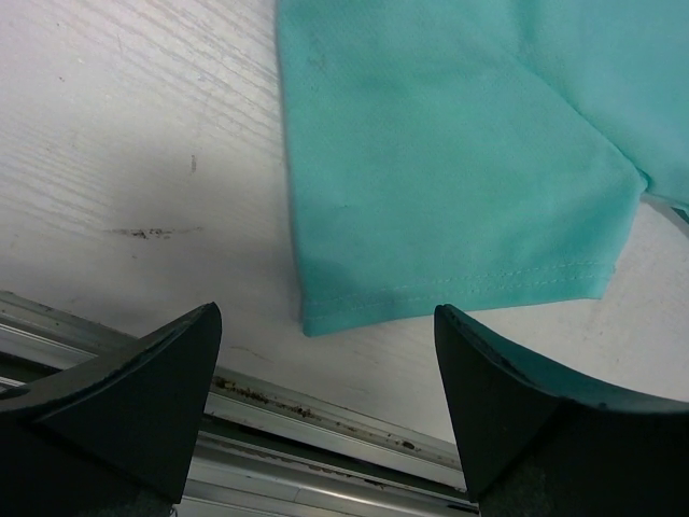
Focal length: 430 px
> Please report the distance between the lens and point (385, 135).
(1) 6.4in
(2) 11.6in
1
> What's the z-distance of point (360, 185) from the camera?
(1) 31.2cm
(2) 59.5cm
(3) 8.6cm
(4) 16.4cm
4
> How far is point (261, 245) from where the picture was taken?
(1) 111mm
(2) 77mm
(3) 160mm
3
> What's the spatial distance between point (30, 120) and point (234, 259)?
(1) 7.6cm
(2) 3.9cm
1
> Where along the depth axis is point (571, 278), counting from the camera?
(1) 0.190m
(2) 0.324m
1
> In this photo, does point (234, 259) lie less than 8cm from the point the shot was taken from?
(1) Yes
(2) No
2
